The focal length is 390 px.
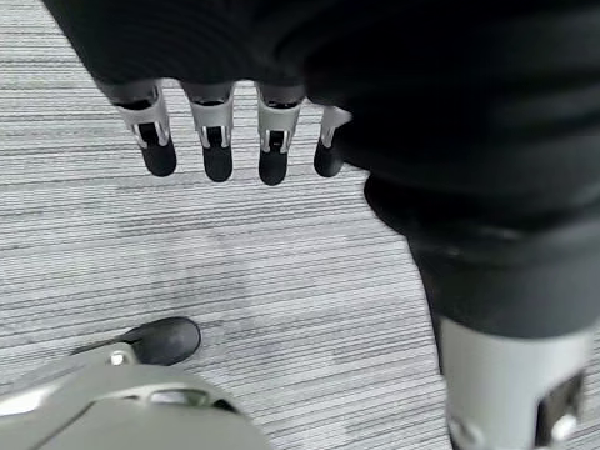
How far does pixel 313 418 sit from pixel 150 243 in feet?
1.205

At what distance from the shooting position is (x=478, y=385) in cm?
8.2

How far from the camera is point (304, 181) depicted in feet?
2.178

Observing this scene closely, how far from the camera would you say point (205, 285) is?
22.90 inches

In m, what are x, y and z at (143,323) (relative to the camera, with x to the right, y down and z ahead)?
(-0.226, 0.141, 0.546)

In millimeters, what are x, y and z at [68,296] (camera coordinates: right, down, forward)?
(-320, 99, 517)

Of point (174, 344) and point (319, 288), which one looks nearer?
point (174, 344)

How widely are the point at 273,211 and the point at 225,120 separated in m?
0.478

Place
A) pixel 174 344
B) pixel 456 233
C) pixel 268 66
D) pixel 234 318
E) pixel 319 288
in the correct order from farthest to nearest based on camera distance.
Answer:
pixel 319 288, pixel 234 318, pixel 174 344, pixel 268 66, pixel 456 233

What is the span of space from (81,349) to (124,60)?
0.544 meters

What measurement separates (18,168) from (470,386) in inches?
24.34

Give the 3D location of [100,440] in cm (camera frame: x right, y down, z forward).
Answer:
(-11.0, 11.9, 20.9)

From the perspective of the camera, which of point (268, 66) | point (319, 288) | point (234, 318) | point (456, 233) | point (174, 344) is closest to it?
point (456, 233)

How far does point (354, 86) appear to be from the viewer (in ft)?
0.206

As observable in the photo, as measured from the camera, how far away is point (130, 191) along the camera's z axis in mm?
564

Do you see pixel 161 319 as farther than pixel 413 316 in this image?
No

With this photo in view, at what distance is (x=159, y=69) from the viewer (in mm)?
90

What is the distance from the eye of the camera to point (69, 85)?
0.556 metres

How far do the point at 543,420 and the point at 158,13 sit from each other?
113 mm

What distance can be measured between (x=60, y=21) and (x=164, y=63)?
0.070ft

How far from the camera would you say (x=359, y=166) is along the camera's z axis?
0.073 meters

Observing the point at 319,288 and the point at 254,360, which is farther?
the point at 319,288

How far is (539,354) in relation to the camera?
0.074 metres
